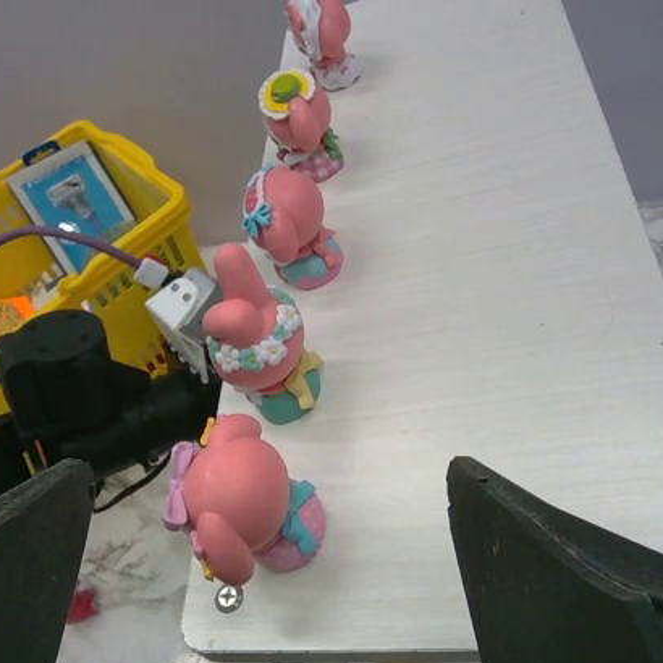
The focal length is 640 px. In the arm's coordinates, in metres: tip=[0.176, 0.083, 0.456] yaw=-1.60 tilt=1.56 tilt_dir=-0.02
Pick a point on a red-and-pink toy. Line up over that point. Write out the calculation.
Red-and-pink toy: pixel (246, 516)
Going straight down, the gripper lands at: (372, 616)
Gap right in the image ≈ -0.029 m
Gap up in the image ≈ 0.020 m
Image right, in the arm's axes = (cos(yaw), sin(yaw)) = (cos(-1.60), sin(-1.60)) = (-0.029, -1.000)
Image up, in the arm's axes = (-sin(yaw), cos(yaw)) = (1.000, -0.029)
Move = gap right * image right + gap up * image up = -0.029 * (-0.029, -1.000) + 0.020 * (1.000, -0.029) = (0.021, 0.028) m
Goal = tip + move = (0.176, 0.083) + (0.021, 0.028) = (0.197, 0.111) m
Length of the move = sqrt(0.021^2 + 0.028^2) = 0.035 m
Lined up already (within 0.02 m)? 0.035 >= 0.02, so no
